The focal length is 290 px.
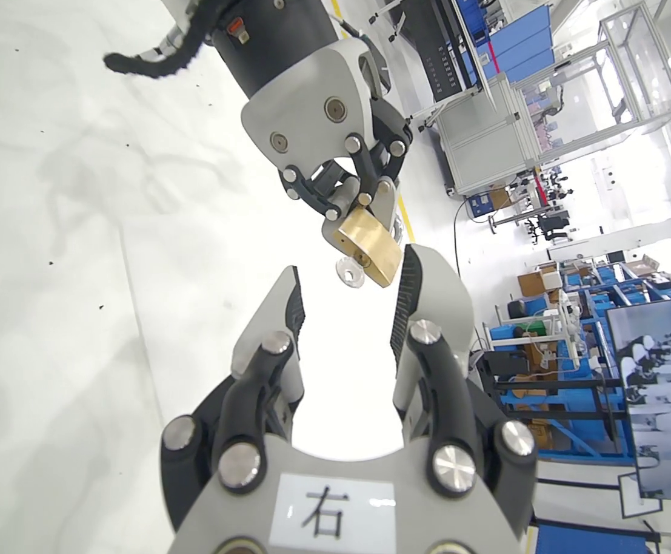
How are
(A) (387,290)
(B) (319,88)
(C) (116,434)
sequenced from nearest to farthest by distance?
(B) (319,88) < (C) (116,434) < (A) (387,290)

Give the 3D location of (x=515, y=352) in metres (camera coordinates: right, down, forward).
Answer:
(1.420, 0.590, 2.212)

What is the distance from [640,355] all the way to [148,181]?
2570 millimetres

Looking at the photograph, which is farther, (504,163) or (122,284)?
(504,163)

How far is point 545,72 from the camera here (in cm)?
233.2

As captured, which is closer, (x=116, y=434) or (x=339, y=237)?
(x=339, y=237)

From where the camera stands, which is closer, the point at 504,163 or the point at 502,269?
the point at 504,163

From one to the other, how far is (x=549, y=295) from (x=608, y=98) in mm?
3107

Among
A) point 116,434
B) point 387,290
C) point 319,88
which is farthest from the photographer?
point 387,290

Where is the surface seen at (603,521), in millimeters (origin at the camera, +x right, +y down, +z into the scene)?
(2507, 2301, 2402)

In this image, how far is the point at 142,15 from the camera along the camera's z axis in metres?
0.271

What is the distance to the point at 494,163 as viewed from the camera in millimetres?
2723

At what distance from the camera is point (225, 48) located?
0.133 m

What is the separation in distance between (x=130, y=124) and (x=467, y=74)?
2903 mm

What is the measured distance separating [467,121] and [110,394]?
11.044ft

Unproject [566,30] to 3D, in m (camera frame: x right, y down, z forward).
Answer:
(4.753, -5.049, 5.186)

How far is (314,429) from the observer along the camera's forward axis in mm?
331

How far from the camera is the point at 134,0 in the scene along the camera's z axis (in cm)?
26.6

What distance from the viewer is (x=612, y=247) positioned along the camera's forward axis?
536.6cm

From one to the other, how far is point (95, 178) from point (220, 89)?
7.35 inches

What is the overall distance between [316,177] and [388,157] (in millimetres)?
47

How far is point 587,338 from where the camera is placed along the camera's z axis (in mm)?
3561

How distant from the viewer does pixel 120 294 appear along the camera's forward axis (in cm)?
22.7
